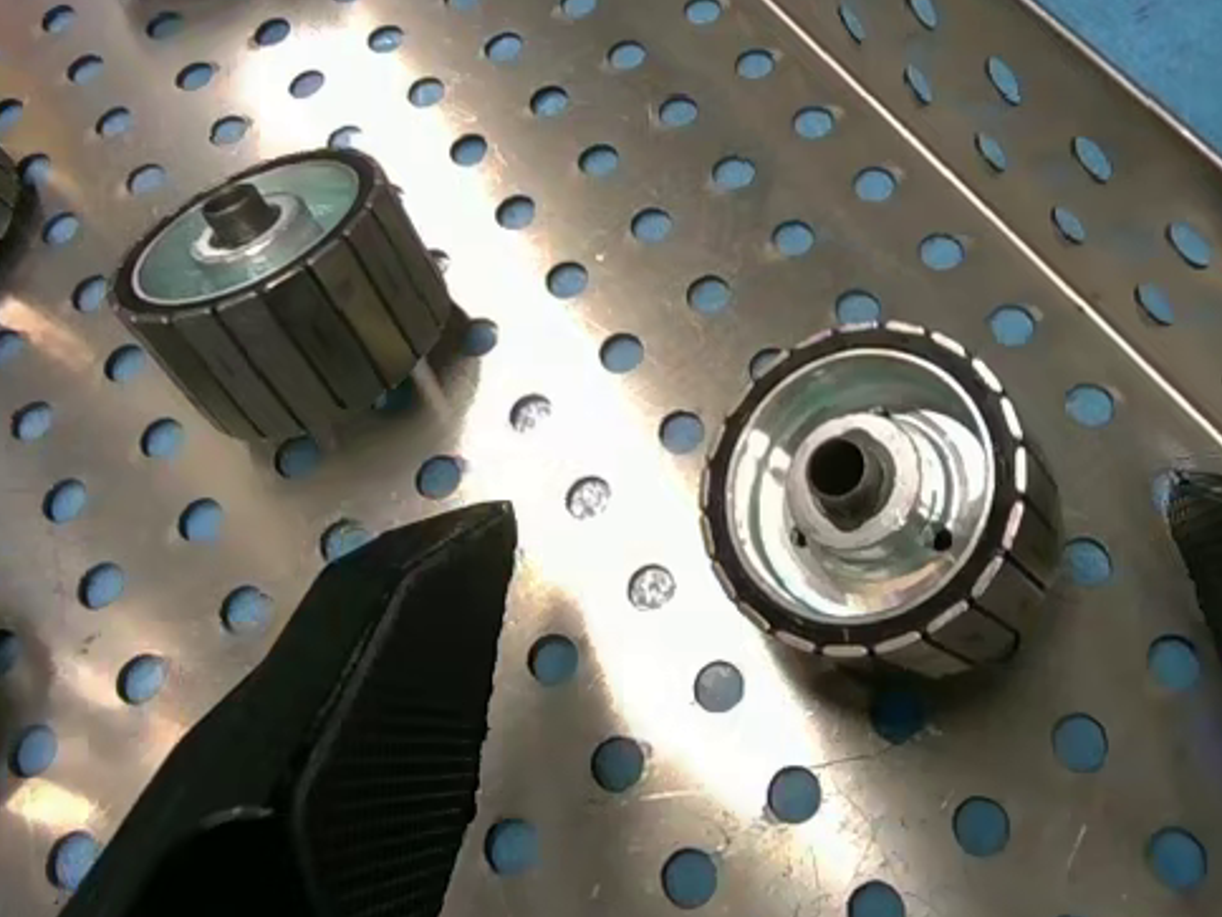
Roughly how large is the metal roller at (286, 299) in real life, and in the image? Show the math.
Physical size ≈ 3.3 cm
Opposite edges: (168, 369), (410, 228)
Size in pixels = √((410 − 168)² + (369 − 228)²) = 280 px
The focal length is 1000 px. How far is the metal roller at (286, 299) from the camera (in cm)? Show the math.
Depth = focal length × physical size ÷ size in pixels = 1000 × 3.3 ÷ 280 = 11.8 cm
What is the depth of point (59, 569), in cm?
13.0
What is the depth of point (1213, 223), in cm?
11.8
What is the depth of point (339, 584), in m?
0.078
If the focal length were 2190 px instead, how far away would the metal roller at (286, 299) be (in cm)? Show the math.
Depth = focal length × physical size ÷ size in pixels = 2190 × 3.3 ÷ 280 = 25.8 cm
